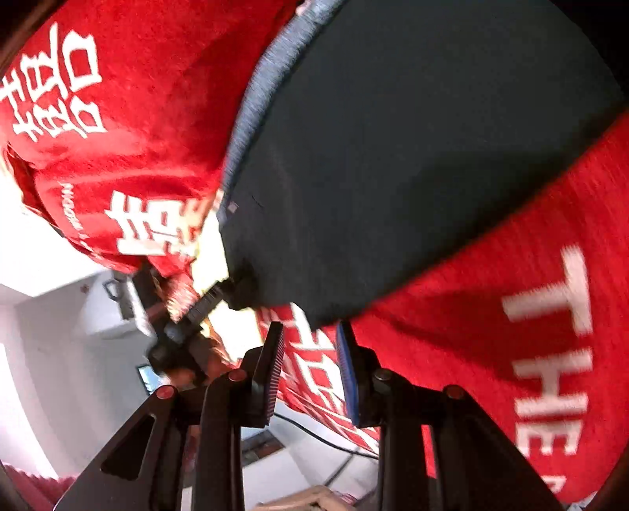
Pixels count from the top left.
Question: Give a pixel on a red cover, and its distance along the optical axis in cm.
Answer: [511, 315], 8.3 cm

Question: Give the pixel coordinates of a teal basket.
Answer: I don't see the teal basket anywhere in the frame.

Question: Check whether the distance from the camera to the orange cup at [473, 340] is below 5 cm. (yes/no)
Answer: This photo doesn't show any orange cup.

